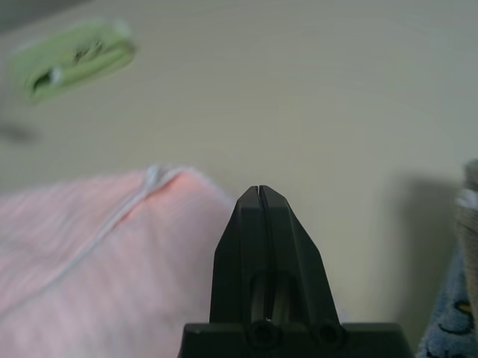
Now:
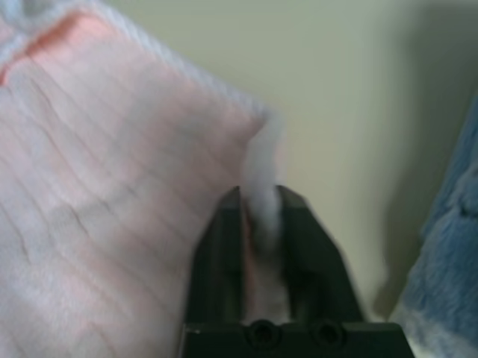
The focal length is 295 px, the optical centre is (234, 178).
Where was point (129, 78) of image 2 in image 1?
[207, 219]
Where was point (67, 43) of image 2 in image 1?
[168, 192]
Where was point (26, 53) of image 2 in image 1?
[143, 197]
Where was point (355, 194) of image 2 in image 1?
hidden
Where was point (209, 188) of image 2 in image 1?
hidden
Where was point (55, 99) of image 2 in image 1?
[158, 229]
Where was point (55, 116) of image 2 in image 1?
[158, 241]
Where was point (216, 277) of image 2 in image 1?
on the gripper
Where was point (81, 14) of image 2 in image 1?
[179, 173]
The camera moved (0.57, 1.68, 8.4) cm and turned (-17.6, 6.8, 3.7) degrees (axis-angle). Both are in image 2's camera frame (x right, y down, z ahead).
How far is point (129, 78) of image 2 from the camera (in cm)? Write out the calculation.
In image 1: (207, 219)
Lens distortion: small
With the camera's turn undone = (207, 219) rotated by (17.6, -6.8, -3.7) degrees = (171, 130)
Parallax in y = 130 − 78 = 52 px
Pixels from centre = 130 − 178 = -48 px
Depth = (focal length × move down − pixels from centre × move ahead) / parallax = (295 × 1.68 − (-48) × 8.4) / 52 = (495.6 − (-403.2)) / 52 = 898.8 / 52 = 17.3 cm
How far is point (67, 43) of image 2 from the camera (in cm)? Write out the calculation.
In image 1: (168, 192)
Lens distortion: small
With the camera's turn undone = (168, 192) rotated by (17.6, -6.8, -3.7) degrees = (125, 104)
Parallax in y = 104 − 43 = 61 px
Pixels from centre = 104 − 178 = -74 px
Depth = (focal length × move down − pixels from centre × move ahead) / parallax = (295 × 1.68 − (-74) × 8.4) / 61 = (495.6 − (-621.6)) / 61 = 1117.2 / 61 = 18.3 cm
